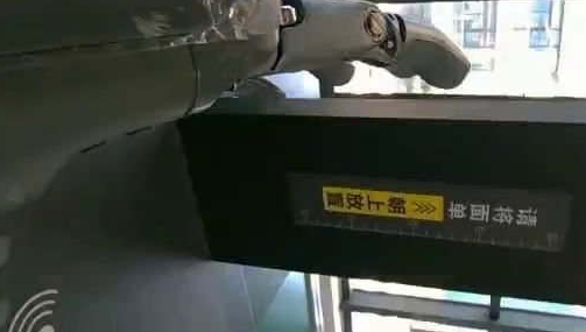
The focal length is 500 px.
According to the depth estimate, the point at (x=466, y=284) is 38.1 centimeters from the camera.
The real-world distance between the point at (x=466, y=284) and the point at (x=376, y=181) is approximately 11.0 centimeters.
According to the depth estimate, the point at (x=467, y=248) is 36.7 centimeters from the camera.
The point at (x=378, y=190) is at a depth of 37.7 centimeters.
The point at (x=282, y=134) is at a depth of 38.9 centimeters.
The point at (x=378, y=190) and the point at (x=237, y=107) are 13.2 centimeters apart.
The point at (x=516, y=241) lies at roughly 34.9 centimeters from the camera.
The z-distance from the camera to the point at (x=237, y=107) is 40.9 centimeters.
